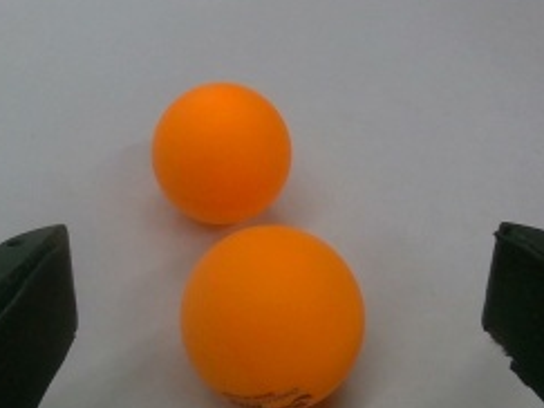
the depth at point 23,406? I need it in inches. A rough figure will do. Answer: 3
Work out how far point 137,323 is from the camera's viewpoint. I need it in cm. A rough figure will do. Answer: 12
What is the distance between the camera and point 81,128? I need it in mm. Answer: 170
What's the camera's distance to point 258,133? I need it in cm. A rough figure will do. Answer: 13
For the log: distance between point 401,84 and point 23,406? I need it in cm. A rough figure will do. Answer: 19
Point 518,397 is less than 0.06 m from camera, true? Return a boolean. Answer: False
